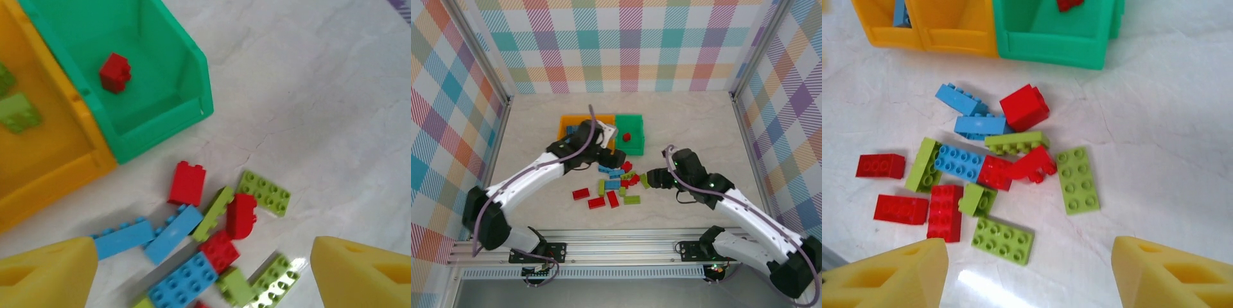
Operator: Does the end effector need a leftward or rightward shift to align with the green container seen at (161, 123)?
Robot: left
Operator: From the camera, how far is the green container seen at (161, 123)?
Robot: 26 centimetres
